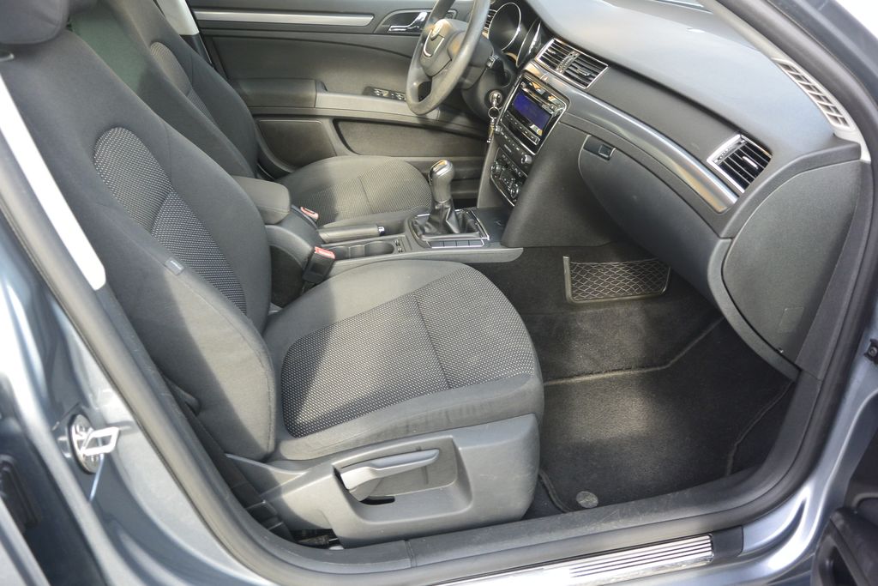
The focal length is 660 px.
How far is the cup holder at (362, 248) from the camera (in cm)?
137.7
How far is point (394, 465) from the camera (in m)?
0.905
